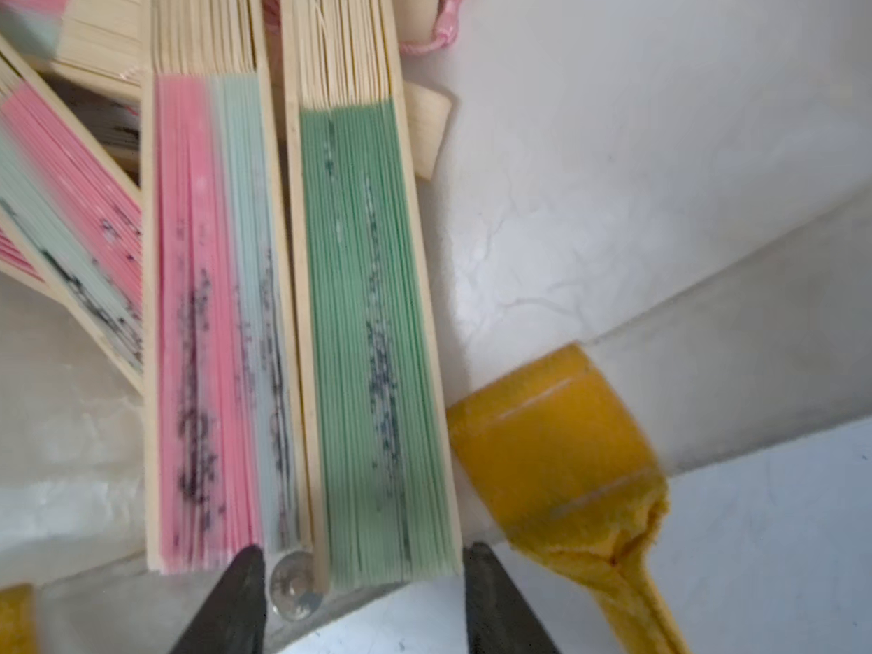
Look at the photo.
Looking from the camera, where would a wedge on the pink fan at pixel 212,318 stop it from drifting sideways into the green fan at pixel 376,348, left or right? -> right
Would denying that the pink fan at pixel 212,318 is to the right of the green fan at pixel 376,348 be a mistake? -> no
